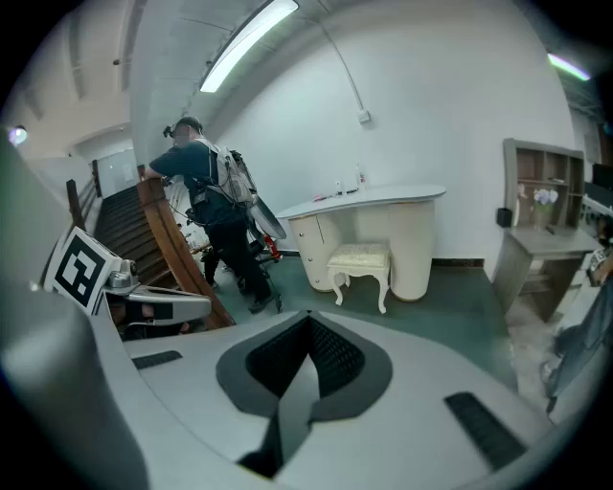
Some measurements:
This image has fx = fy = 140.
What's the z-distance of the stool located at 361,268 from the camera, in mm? 788 millimetres
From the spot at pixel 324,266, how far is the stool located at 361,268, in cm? 37.7 centimetres
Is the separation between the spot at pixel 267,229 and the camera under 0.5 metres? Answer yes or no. no
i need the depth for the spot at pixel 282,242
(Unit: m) 2.173 metres
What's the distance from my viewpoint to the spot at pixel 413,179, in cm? 86.5 centimetres
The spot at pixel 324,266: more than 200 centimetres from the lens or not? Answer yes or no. no
